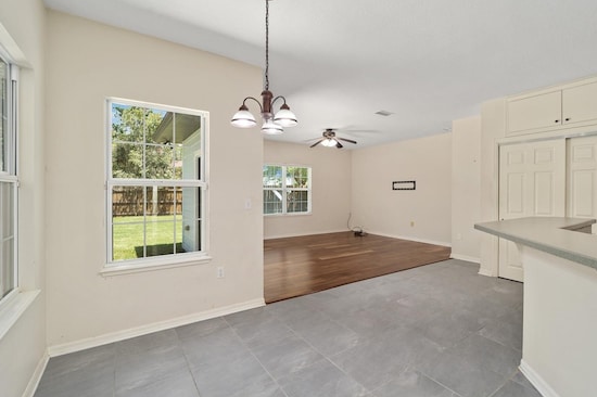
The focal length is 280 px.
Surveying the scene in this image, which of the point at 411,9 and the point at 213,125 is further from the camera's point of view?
the point at 213,125

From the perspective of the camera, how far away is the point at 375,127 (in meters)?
5.90

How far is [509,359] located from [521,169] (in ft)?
8.83

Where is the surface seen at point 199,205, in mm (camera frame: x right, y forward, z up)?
(-985, 2890, -68)

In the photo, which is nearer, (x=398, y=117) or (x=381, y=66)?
(x=381, y=66)

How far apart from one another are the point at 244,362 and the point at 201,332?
0.66m

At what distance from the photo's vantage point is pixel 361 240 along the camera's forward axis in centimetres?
724

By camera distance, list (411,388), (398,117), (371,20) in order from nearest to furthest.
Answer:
(411,388) → (371,20) → (398,117)

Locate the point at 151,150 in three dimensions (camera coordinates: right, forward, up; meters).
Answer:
(-1.34, 2.67, 0.45)

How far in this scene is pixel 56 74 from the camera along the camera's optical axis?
226 centimetres

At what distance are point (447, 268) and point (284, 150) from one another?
194 inches

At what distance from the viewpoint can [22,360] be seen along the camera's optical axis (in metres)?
1.72

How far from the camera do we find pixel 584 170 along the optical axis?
3.14m

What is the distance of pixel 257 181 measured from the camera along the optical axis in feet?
10.2

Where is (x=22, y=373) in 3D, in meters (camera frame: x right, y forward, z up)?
(-1.57, 1.72, -1.00)

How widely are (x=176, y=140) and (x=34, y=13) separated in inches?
47.5

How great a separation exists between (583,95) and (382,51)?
8.17 feet

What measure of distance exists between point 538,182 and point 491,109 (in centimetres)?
121

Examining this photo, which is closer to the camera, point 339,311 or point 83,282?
point 83,282

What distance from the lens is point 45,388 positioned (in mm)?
1875

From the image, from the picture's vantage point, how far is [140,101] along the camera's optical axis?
2539 millimetres

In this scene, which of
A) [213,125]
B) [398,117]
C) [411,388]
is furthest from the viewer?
[398,117]

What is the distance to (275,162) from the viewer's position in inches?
300
